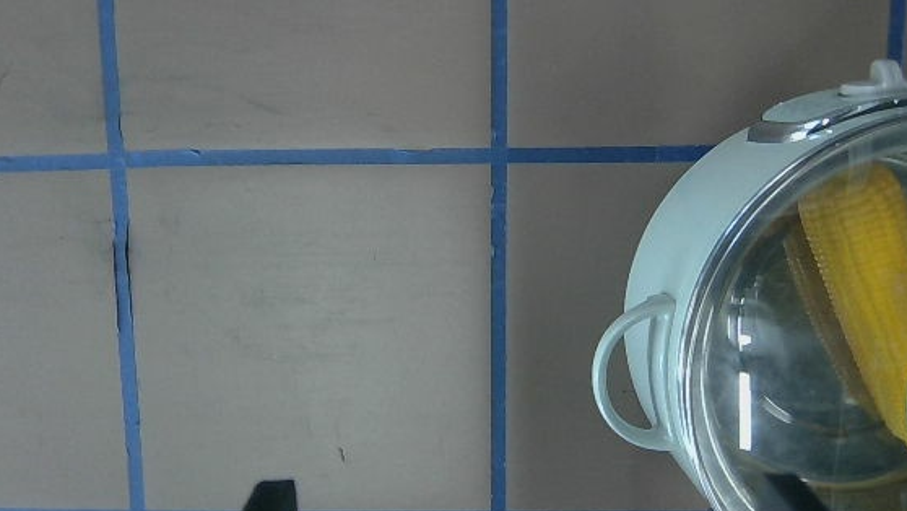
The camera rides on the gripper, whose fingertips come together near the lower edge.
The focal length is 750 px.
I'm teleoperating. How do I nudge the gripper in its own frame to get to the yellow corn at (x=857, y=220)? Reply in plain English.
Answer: In the end effector's own frame, reaching the yellow corn at (x=857, y=220) takes a move of 18.3 cm right, 3.6 cm up and 21.7 cm forward.
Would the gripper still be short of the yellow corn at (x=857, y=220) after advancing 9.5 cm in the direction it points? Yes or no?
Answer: yes
